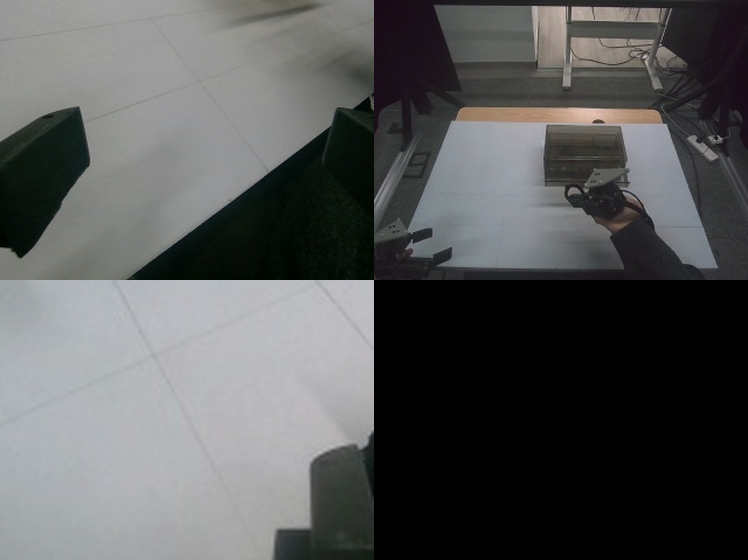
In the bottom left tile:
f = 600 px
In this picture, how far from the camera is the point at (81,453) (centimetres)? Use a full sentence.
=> The range from the camera to the point at (81,453) is 28.3 centimeters.
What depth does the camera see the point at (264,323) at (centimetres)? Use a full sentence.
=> The distance from the camera to the point at (264,323) is 30.1 centimeters.
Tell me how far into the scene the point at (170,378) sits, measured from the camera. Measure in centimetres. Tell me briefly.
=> The point at (170,378) is at a depth of 29.6 centimeters.
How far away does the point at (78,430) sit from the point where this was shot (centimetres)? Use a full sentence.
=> The distance between the camera and the point at (78,430) comes out to 29.1 centimeters.
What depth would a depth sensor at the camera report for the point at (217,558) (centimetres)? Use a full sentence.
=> The estimated depth of the point at (217,558) from the camera is 23.4 centimeters.
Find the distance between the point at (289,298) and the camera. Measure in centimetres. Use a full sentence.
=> The camera is separated from the point at (289,298) by 30.8 centimeters.
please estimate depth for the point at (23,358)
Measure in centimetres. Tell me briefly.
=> The point at (23,358) is at a depth of 32.8 centimeters.
